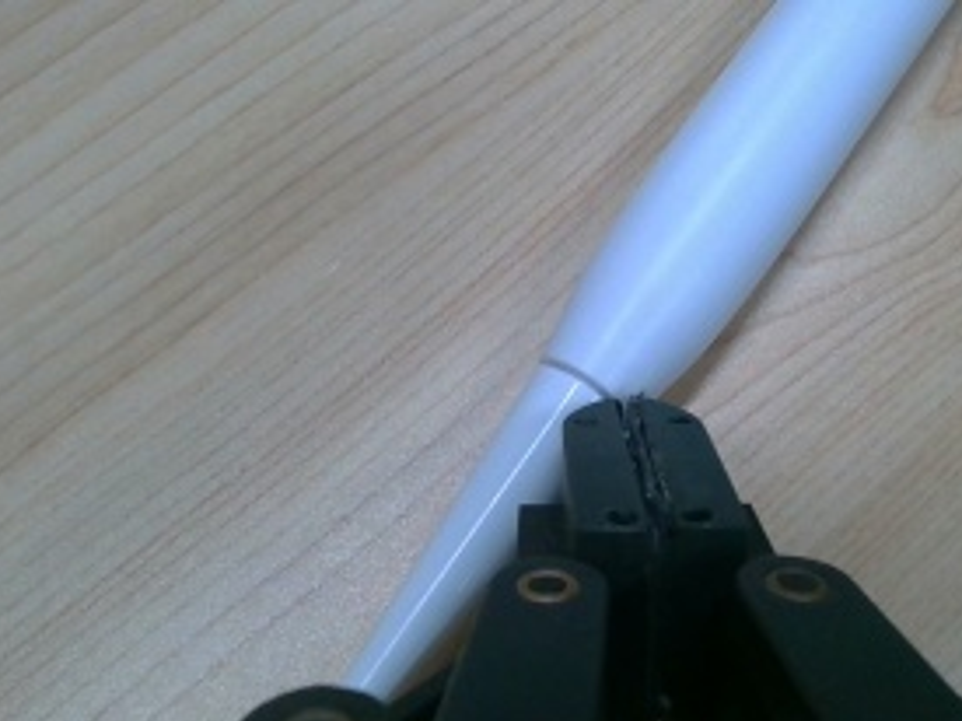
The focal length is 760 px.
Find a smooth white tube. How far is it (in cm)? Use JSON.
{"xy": [760, 148], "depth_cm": 12.4}
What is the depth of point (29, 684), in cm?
11.5
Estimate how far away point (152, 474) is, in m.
0.123
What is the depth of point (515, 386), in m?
0.127
